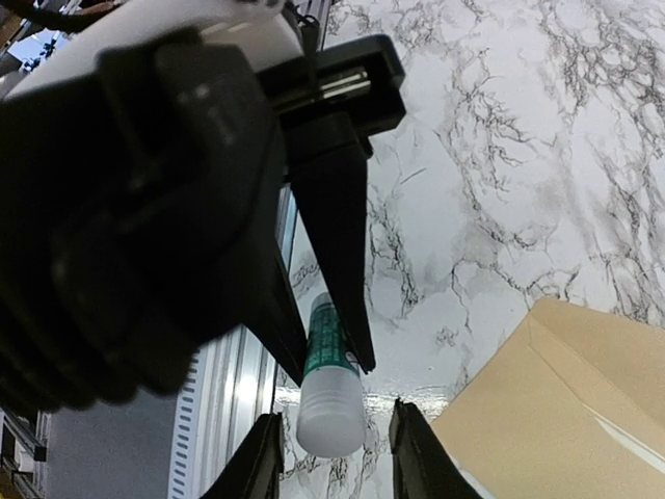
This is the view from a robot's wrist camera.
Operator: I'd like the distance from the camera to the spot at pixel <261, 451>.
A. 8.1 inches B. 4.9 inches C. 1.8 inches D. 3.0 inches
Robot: D
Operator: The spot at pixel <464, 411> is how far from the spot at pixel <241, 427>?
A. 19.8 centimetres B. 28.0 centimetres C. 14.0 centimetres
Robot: A
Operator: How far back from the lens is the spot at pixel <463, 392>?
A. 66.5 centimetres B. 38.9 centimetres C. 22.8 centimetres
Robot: C
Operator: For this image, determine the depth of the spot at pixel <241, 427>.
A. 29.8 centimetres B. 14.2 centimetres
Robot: A
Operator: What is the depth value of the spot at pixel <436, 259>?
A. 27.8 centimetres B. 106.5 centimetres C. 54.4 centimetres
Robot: A
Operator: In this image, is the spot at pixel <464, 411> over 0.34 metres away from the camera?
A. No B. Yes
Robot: A
